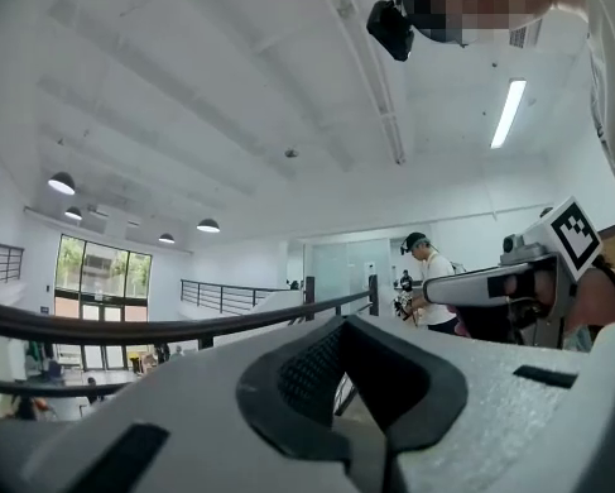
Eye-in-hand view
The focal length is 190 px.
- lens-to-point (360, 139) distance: 3.21m.
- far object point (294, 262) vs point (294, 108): Point (294, 262).
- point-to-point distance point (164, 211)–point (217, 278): 2.97m.
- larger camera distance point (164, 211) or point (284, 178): Point (164, 211).
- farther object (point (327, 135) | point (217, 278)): Point (217, 278).
